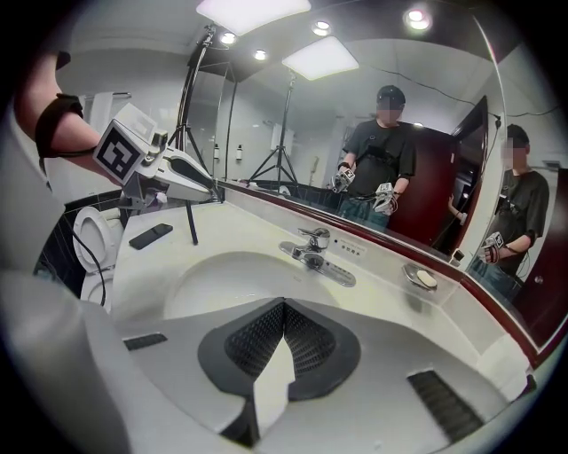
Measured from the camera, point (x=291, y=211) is 529 millimeters away.
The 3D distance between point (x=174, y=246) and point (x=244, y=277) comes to 253 millimeters.
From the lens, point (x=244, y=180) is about 1461 millimeters away.
